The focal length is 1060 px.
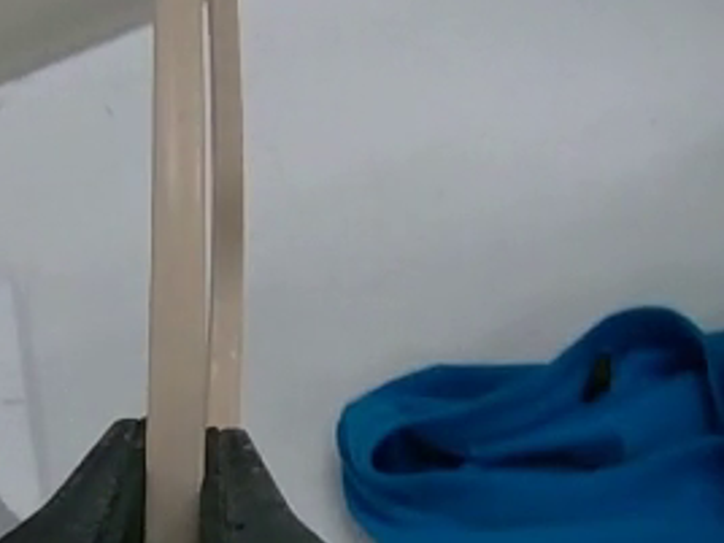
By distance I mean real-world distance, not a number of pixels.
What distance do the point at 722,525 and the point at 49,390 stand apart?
0.327 m

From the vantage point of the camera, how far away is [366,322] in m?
0.539

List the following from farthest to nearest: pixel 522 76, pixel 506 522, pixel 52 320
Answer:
pixel 522 76 → pixel 52 320 → pixel 506 522

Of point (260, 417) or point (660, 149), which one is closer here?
point (260, 417)

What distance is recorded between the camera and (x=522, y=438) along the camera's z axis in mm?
461

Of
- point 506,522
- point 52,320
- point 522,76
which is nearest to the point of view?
point 506,522

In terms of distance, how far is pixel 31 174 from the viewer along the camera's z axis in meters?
0.643

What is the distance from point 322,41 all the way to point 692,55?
0.215 m

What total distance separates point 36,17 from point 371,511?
17.45 inches

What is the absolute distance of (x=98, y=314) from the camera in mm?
568

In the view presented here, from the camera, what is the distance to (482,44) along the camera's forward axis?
648 mm

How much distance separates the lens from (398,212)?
579 mm

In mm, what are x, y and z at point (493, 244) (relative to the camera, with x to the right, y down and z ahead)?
(65, -13, 557)

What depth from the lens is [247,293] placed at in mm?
562

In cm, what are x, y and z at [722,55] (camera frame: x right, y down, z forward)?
(19.4, -11.7, 61.3)

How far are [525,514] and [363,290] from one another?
0.161 metres

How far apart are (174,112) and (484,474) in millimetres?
324

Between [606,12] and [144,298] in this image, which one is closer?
[144,298]

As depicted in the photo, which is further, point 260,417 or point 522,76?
point 522,76

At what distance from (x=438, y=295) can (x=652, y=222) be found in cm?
11.1

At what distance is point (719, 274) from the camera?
52.8 cm

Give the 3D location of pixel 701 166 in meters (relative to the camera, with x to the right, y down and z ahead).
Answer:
(0.170, -0.053, 0.568)

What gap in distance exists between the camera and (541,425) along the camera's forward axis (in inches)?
18.30
